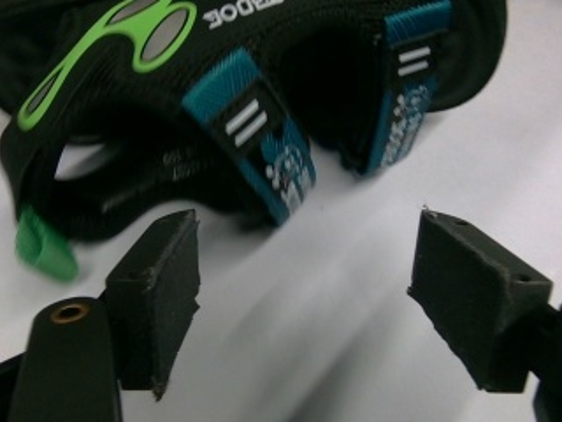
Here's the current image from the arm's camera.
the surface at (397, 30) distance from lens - 11.0 cm
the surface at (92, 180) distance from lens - 13.8 cm
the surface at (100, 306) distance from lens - 6.5 cm
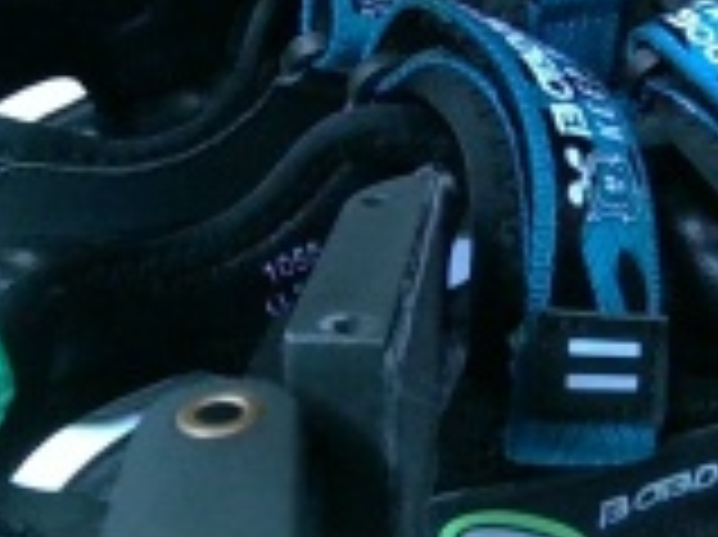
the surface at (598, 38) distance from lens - 18.7 cm
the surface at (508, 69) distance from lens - 11.6 cm
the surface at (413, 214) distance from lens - 9.0 cm
